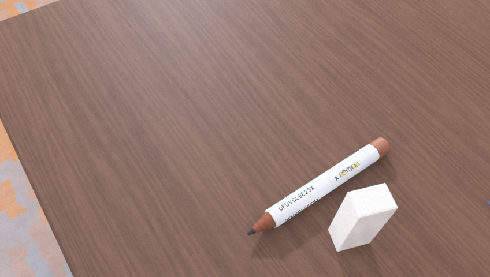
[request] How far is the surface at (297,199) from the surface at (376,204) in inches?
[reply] 2.2
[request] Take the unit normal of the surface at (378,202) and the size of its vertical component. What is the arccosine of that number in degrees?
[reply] 0
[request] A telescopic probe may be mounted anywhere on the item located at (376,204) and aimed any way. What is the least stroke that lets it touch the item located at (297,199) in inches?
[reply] 0.7
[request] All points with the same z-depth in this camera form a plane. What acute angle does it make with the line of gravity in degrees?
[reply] 56
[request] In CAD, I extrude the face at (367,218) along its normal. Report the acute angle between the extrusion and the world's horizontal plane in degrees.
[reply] 1
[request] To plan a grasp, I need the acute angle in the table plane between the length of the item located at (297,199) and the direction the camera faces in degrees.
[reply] 52
